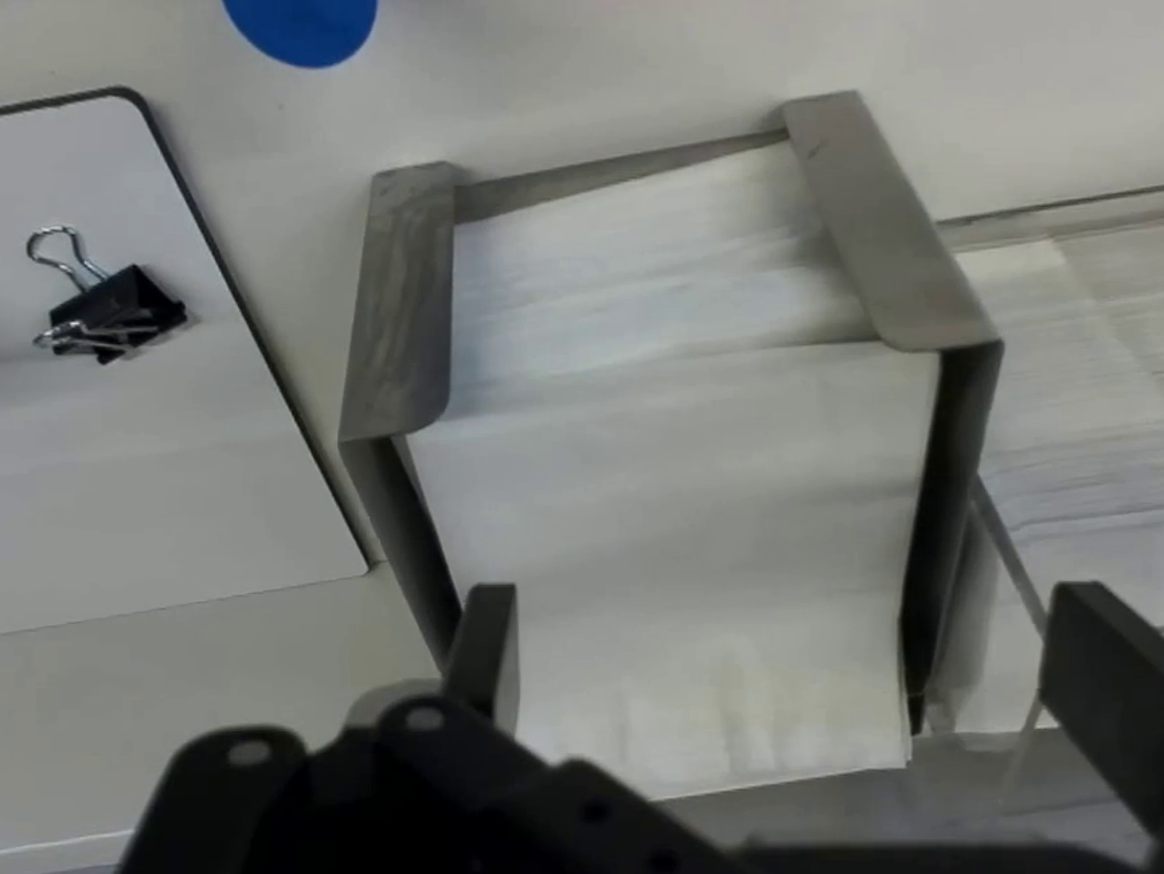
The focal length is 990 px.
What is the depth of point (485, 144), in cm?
27.4
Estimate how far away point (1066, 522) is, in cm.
23.2
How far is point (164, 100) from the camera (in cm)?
25.8
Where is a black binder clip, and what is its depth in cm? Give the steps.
Location: (120, 313)
Endpoints: (62, 354), (111, 273)
Apparent size = sqrt((111 - 62)^2 + (354 - 273)^2) = 95 px
Actual size: about 2.8 cm
Depth = focal length * actual size / apparent size = 990 * 2.8 / 95 = 29.2 cm
